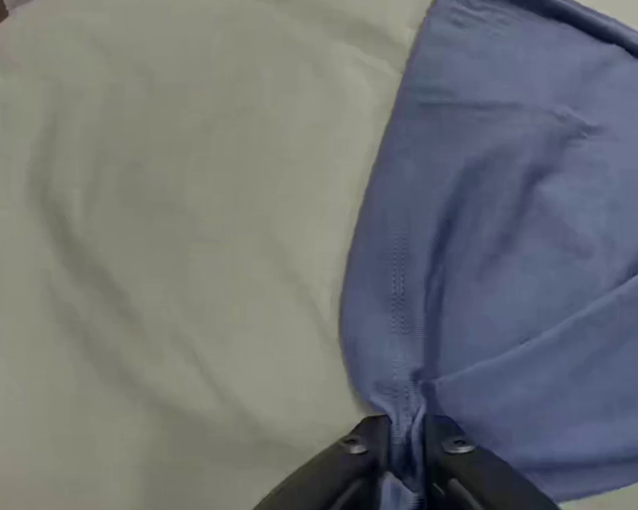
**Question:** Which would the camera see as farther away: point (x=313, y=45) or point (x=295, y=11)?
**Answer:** point (x=295, y=11)

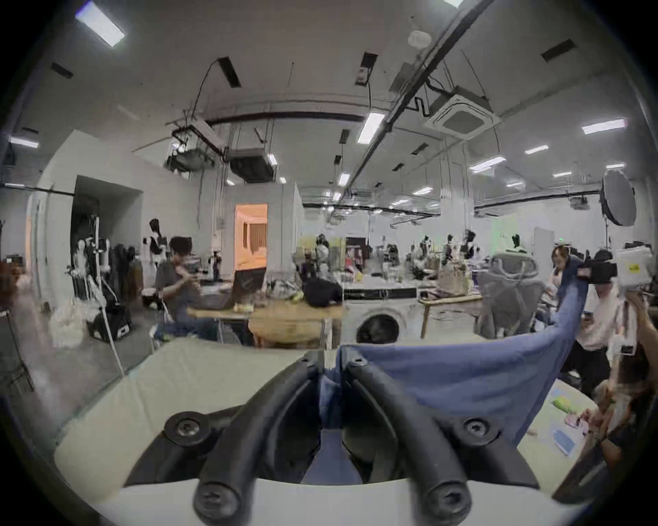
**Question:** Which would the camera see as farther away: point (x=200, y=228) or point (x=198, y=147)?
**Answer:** point (x=200, y=228)

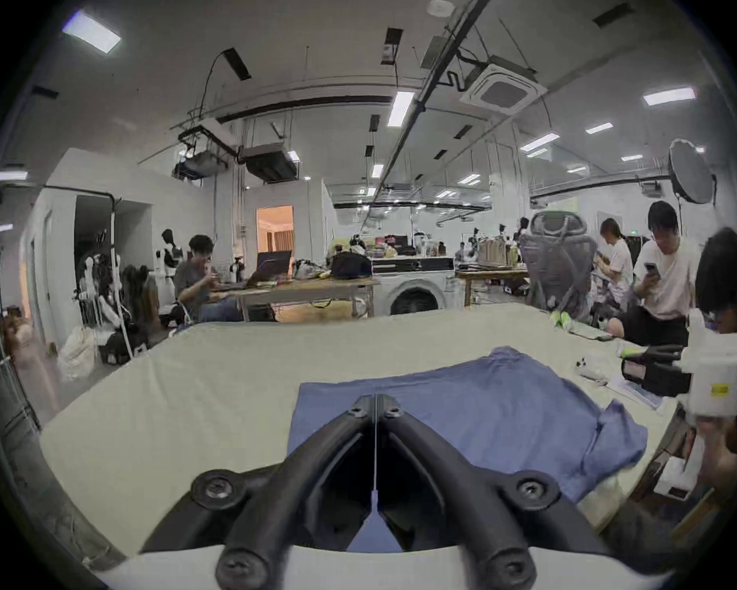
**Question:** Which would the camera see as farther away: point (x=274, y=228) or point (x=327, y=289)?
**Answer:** point (x=274, y=228)

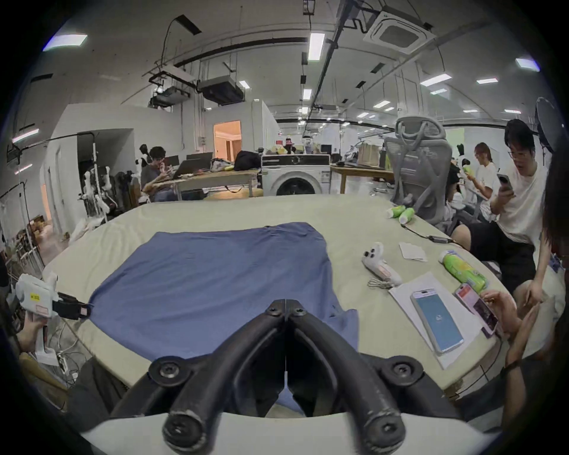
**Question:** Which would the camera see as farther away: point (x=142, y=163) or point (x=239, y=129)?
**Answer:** point (x=239, y=129)

